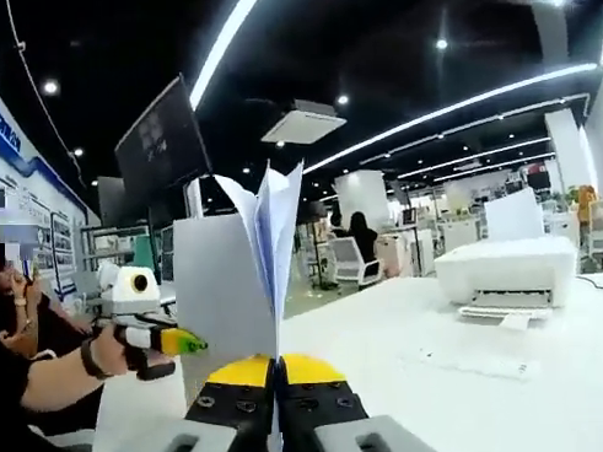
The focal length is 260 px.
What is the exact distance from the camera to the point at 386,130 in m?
4.319

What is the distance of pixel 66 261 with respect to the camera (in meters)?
2.661

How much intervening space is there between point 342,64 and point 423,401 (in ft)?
10.366

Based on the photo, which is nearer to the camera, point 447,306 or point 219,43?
point 447,306

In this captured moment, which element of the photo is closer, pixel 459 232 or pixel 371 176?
pixel 459 232

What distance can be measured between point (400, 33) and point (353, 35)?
539mm

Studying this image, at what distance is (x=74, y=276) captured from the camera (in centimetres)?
285.8

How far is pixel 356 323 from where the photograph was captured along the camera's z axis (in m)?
0.675

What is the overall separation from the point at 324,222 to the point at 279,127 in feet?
7.811

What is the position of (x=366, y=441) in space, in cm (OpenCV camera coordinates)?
(1.9, 5.5, 4.8)

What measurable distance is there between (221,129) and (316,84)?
1607mm

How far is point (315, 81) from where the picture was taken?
2876 millimetres

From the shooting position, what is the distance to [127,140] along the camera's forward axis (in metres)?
0.890

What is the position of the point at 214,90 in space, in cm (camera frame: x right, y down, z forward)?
(-100.2, -165.3, 268.1)

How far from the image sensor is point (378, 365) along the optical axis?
42.9 cm

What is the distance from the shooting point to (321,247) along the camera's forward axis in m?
4.955

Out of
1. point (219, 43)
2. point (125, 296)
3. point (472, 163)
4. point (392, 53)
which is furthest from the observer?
point (472, 163)

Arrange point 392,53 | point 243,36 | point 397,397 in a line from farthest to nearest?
point 392,53 → point 243,36 → point 397,397

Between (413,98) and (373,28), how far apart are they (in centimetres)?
169.5

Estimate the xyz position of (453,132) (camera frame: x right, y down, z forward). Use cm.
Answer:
(326.6, -200.7, 455.3)

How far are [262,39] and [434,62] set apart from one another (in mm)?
2115

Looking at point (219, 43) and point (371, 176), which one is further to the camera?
point (371, 176)

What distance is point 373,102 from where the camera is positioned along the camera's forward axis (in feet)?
11.475
